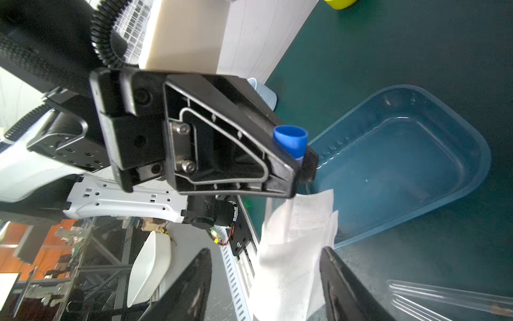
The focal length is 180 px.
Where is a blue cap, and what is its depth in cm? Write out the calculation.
Pixel: (291, 136)
Opposite edges: (273, 137), (306, 145)
Size in pixels = √((306 - 273)² + (145 - 137)²) = 34 px
Actual size ≈ 1.6 cm
Depth = focal length × actual size / size in pixels = 180 × 1.6 / 34 = 8.5 cm
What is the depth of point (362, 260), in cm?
27.2
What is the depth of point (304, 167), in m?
0.092
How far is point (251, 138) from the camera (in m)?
0.086
